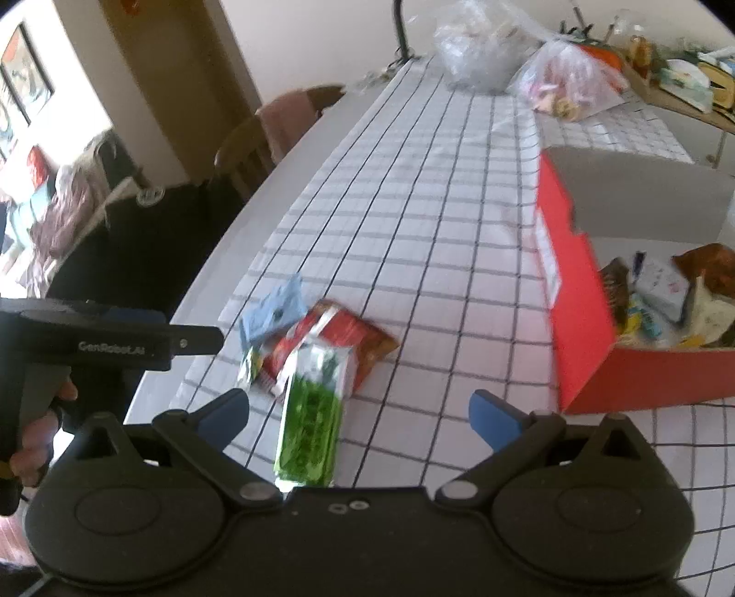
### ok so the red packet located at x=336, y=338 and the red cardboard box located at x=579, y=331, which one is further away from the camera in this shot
The red packet

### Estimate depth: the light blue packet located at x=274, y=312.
12.4 inches

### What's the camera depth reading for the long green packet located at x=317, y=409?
9.5 inches

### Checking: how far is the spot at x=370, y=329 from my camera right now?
10.7 inches

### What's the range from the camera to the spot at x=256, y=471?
10.0 inches

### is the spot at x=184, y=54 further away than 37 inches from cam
Yes

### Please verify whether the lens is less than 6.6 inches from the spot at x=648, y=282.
No

